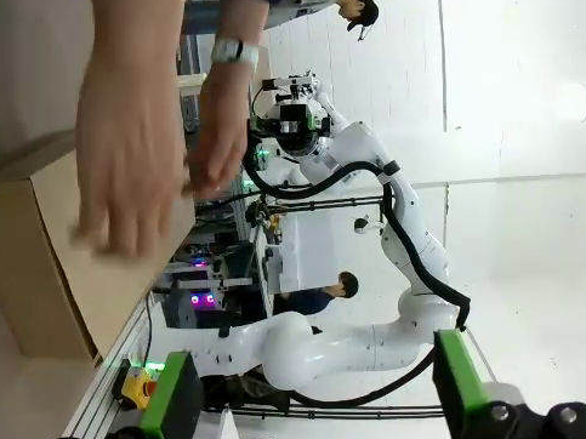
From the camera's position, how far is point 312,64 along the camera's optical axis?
3.831m

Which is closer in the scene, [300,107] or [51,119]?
[51,119]

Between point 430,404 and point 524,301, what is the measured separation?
75.12 inches

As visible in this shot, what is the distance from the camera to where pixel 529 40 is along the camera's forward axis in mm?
3466

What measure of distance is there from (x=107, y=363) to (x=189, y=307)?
153.1 cm

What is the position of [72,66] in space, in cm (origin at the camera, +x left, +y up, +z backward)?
(28.6, 19.8, -49.5)

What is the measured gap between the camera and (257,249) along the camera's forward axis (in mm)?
2587

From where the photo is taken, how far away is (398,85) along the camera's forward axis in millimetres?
3824

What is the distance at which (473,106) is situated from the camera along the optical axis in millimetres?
3785

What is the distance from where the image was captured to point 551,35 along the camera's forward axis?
11.163 ft

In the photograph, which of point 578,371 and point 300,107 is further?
point 578,371

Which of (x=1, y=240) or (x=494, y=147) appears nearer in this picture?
(x=1, y=240)

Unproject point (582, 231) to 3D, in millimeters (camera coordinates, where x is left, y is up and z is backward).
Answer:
(-3121, -115, -4024)

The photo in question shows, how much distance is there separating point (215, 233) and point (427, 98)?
241.5 centimetres

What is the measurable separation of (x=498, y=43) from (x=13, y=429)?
168.63 inches

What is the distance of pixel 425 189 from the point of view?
412.6 centimetres

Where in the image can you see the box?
[41, 256]

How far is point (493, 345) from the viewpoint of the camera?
11.626ft
